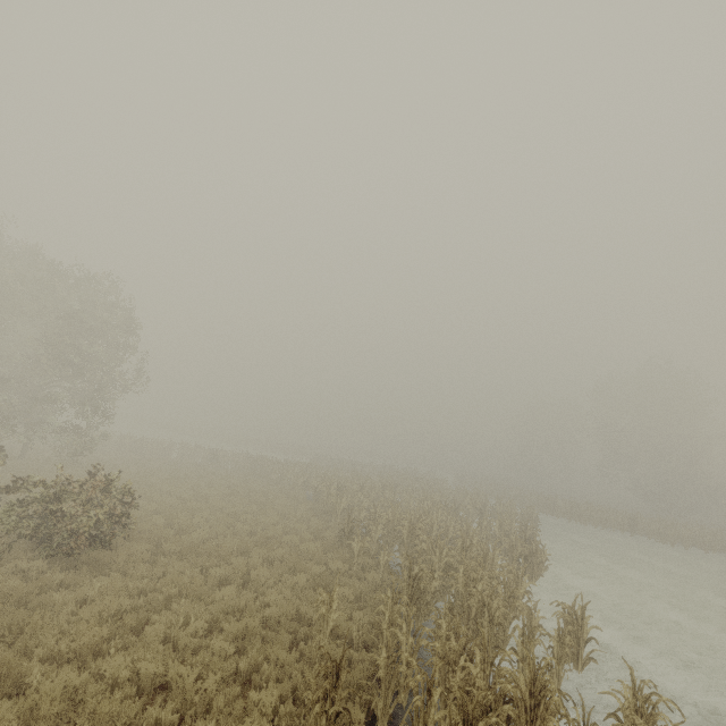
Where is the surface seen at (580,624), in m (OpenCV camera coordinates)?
(5.51, 6.63, 9.21)

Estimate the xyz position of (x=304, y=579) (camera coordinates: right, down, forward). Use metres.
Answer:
(-1.67, 6.16, 10.35)

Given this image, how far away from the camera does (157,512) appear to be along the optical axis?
15.9 meters

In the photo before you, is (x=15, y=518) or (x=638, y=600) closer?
(x=15, y=518)

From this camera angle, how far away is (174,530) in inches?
539

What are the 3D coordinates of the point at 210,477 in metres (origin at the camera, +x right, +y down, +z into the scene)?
(-10.30, 7.69, 24.50)

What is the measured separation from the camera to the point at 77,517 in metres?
10.5

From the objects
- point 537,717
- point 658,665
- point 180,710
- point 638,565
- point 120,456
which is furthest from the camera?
point 120,456

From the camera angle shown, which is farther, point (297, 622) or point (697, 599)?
point (697, 599)

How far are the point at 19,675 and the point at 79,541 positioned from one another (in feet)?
17.1

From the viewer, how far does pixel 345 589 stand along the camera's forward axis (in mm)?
10156

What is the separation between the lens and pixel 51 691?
517 centimetres

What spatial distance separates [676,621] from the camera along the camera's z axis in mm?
13820

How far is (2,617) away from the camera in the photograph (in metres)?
6.81

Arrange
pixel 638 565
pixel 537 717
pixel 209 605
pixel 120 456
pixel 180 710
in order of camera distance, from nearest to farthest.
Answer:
pixel 537 717 < pixel 180 710 < pixel 209 605 < pixel 638 565 < pixel 120 456

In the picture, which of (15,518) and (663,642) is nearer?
(15,518)

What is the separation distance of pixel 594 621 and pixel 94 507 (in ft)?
56.2
